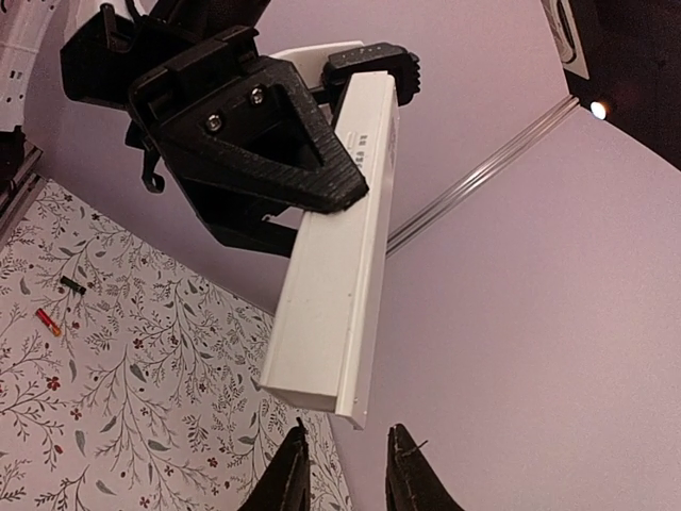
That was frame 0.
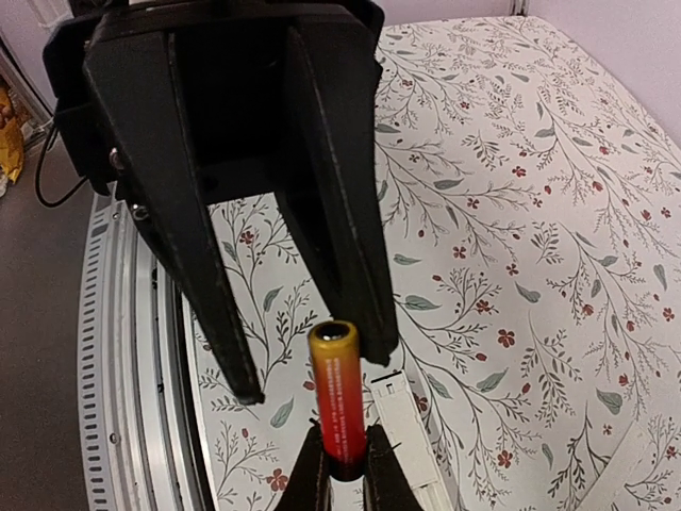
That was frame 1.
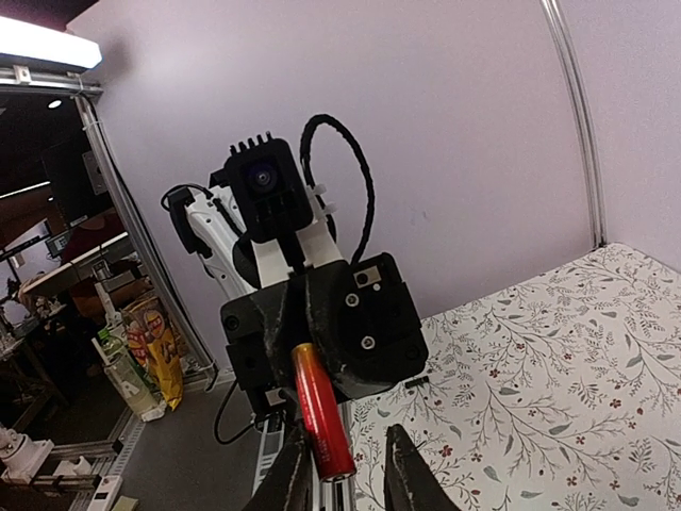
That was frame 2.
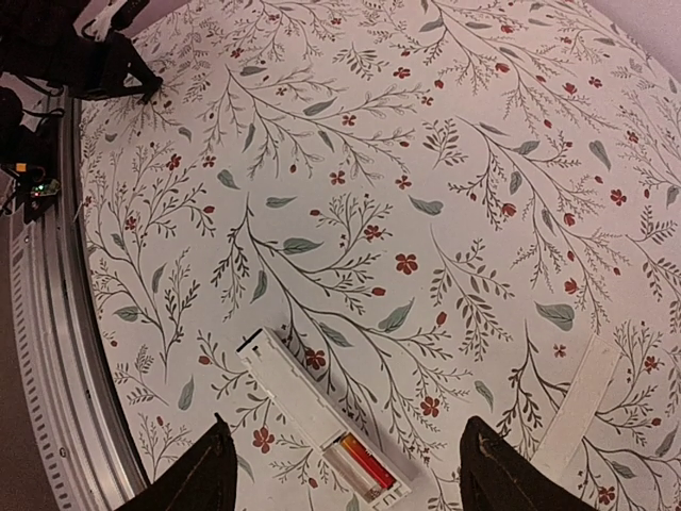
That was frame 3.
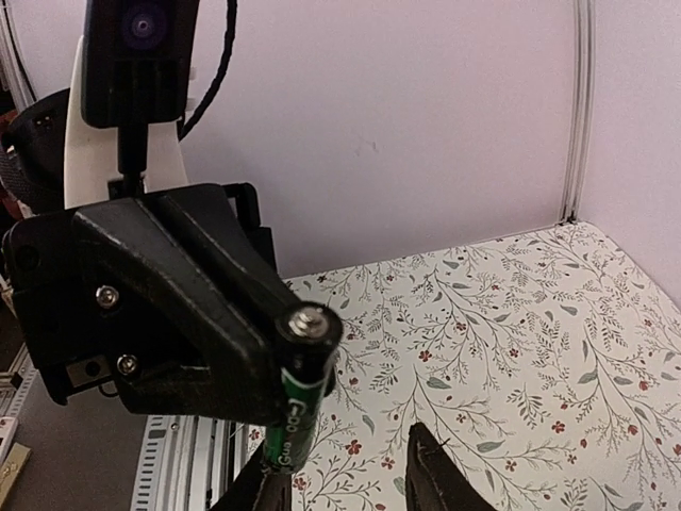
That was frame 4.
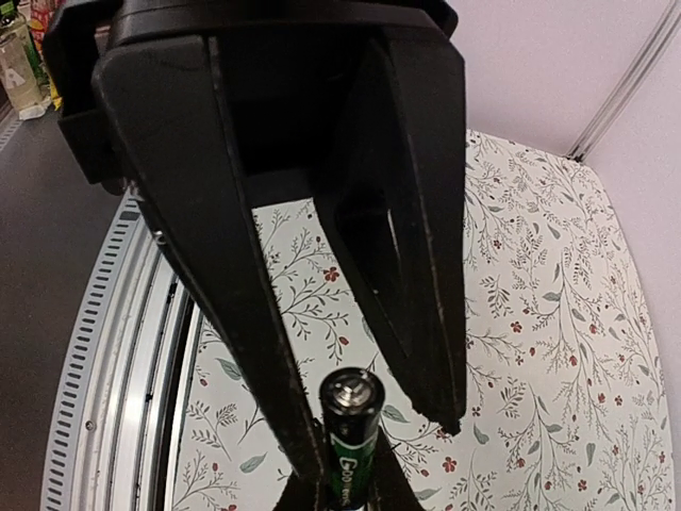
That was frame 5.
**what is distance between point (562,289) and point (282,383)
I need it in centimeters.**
About 53.6 cm.

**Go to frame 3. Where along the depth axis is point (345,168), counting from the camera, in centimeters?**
About 30.0 cm.

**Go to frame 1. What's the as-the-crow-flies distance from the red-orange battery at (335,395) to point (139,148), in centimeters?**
About 6.3 cm.

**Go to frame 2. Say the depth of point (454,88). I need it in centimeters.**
About 65.9 cm.

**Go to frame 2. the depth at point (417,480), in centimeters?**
About 6.4 cm.

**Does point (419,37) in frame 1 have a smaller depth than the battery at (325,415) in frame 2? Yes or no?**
No.

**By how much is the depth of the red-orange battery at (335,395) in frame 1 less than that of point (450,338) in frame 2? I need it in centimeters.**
59.7 cm.

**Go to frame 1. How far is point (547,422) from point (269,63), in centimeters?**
About 31.4 cm.

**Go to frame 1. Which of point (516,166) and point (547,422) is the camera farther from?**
Point (516,166).

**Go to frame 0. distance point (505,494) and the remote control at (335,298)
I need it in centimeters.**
About 61.3 cm.

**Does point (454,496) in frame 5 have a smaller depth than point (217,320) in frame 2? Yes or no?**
Yes.

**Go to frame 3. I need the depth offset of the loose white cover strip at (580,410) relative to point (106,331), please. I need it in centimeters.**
About -8.5 cm.

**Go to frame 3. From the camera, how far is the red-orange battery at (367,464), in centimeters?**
About 20.3 cm.

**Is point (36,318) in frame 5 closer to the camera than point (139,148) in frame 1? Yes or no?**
No.

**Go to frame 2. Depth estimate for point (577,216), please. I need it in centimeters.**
About 76.2 cm.

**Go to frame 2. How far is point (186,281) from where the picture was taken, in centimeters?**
About 75.7 cm.

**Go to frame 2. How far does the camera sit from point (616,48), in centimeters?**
About 48.3 cm.

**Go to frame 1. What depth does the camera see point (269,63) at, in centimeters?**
About 8.5 cm.

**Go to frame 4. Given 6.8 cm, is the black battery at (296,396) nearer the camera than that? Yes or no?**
Yes.

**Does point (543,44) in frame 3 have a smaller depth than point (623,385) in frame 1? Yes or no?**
No.

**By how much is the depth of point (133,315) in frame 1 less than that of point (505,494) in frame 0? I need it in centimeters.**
13.5 cm.

